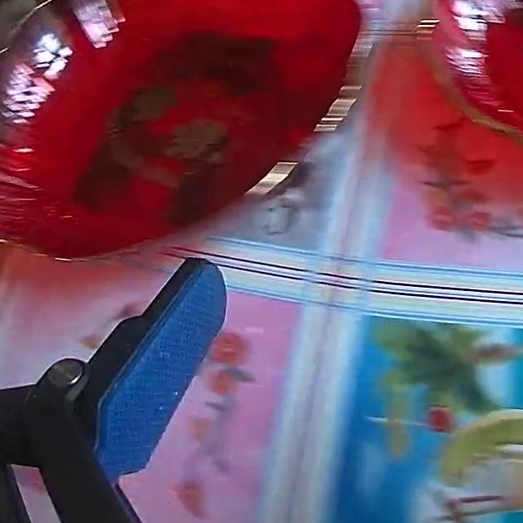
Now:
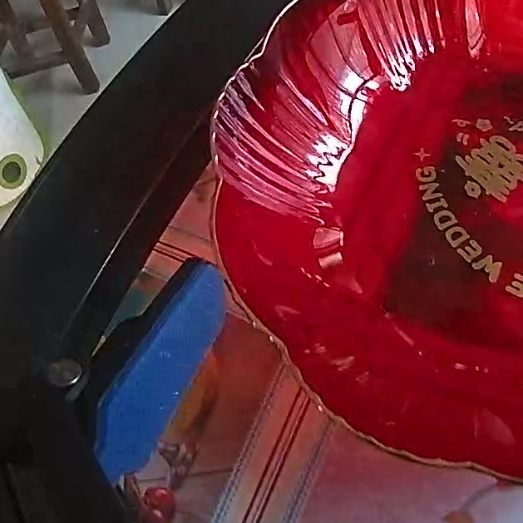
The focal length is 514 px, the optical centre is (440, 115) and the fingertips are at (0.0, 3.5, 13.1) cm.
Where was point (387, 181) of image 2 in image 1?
[85, 126]
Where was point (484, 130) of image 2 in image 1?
[151, 81]
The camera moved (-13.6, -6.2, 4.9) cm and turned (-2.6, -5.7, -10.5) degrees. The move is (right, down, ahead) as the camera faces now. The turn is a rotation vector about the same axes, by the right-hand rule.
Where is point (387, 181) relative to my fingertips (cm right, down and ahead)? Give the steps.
Same point in image 1: (85, 126)
Lens distortion: too large to triangulate
Depth by eye ≈ 18.7 cm
Right of the camera = (x − centre x) × depth / focal length = (387 − 440) × 18.7 / 514 = -1.9 cm
Down from the camera = (y − centre y) × depth / focal length = (181 − 115) × 18.7 / 514 = 2.4 cm
Offset = (right, down, depth) − fingertips = (-1.9, 2.4, 18.7) − (0.0, 3.5, 13.1) = (-1.9, -1.1, 5.6) cm
Is that point where the fingertips would close? no
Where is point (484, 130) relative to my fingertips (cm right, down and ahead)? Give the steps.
Same point in image 1: (151, 81)
Lens distortion: too large to triangulate
Depth by eye ≈ 20.7 cm
Right of the camera = (x − centre x) × depth / focal length = (484 − 440) × 20.7 / 514 = 1.8 cm
Down from the camera = (y − centre y) × depth / focal length = (130 − 115) × 20.7 / 514 = 0.6 cm
Offset = (right, down, depth) − fingertips = (1.8, 0.6, 20.7) − (0.0, 3.5, 13.1) = (1.8, -2.9, 7.6) cm
Is that point where the fingertips would close? no
